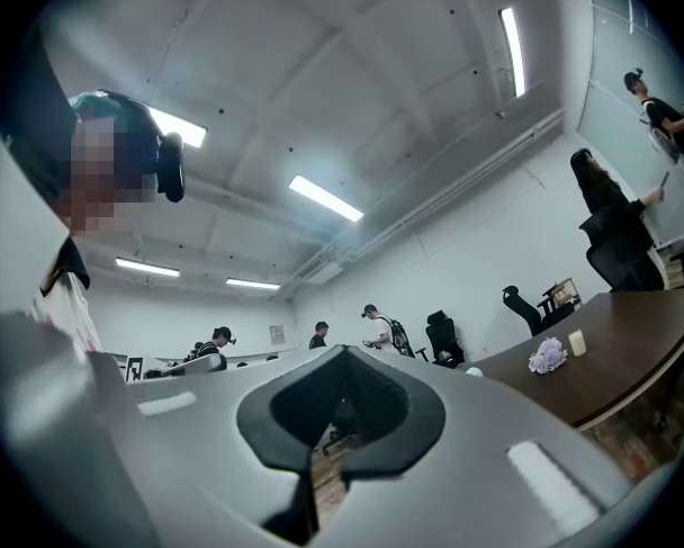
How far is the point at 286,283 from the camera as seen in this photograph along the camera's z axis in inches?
163.92

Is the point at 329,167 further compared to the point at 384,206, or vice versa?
the point at 384,206

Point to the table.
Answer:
[628,341]

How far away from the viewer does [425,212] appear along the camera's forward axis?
2.618 meters

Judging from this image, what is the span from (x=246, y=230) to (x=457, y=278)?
386.5 cm

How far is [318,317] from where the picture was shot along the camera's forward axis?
4.723 meters

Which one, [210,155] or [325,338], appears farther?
[325,338]

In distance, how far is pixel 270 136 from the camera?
1.784 metres

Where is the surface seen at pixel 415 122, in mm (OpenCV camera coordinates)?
(1194, -2457, 2014)

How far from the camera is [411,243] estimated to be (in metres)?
3.163

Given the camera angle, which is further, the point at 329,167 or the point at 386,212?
the point at 386,212

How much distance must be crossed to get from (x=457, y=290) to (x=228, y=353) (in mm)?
5119

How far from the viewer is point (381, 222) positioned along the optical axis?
11.640 feet

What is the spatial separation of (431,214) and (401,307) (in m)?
1.912

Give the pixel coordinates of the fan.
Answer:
[473,370]

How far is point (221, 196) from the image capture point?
86.36 inches

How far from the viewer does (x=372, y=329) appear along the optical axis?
3524 millimetres

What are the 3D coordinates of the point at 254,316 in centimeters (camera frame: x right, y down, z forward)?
(-246.7, 123.4, 450.2)

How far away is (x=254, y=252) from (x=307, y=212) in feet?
4.948
